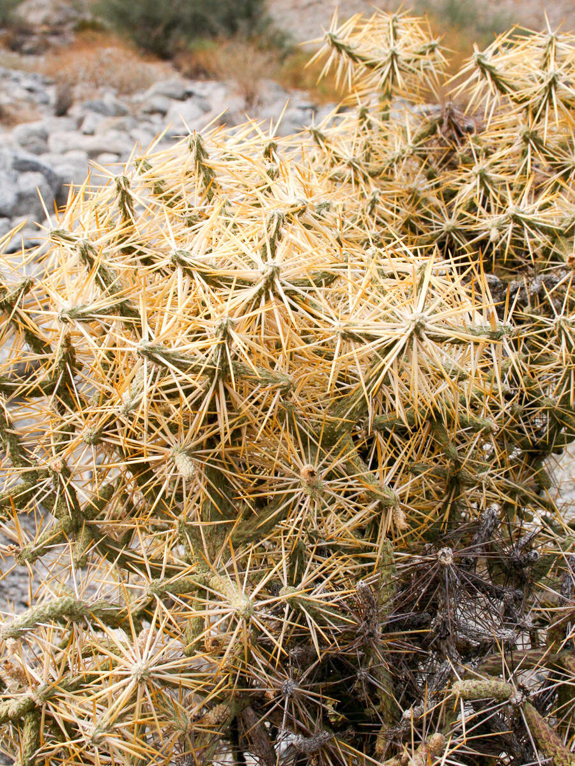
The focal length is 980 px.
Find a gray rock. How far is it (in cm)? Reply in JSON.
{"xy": [89, 143], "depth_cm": 410.4}
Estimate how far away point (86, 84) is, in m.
4.968
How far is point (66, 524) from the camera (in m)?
2.360
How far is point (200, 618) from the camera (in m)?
2.323
